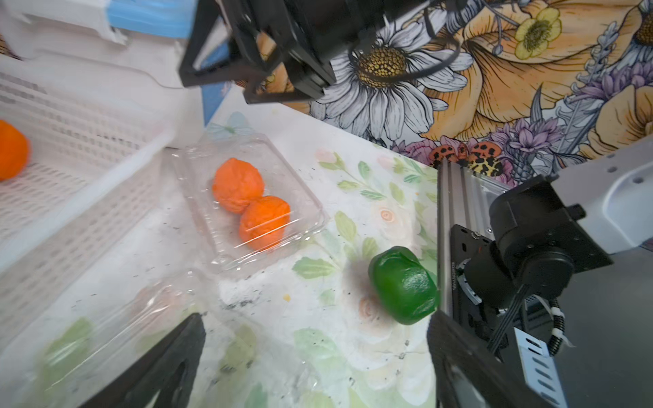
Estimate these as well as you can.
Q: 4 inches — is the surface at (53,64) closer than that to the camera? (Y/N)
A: N
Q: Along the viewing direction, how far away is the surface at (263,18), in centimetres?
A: I'd say 14.6 centimetres.
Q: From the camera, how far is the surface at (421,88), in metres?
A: Close to 0.476 metres.
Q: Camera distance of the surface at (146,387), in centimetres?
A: 6.5 centimetres or so.
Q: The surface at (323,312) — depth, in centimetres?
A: Close to 24.8 centimetres.
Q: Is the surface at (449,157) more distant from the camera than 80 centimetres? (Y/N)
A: N
